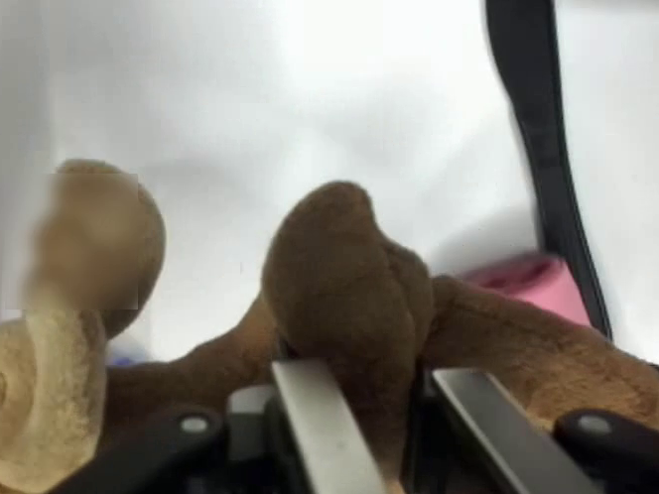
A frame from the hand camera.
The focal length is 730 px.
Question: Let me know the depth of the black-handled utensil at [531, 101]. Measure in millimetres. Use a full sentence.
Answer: The black-handled utensil at [531, 101] is at a depth of 256 mm.

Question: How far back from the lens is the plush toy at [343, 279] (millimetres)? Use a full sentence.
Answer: The camera is separated from the plush toy at [343, 279] by 144 mm.

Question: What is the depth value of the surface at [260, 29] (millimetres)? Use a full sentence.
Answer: In camera coordinates, the surface at [260, 29] has a depth of 246 mm.

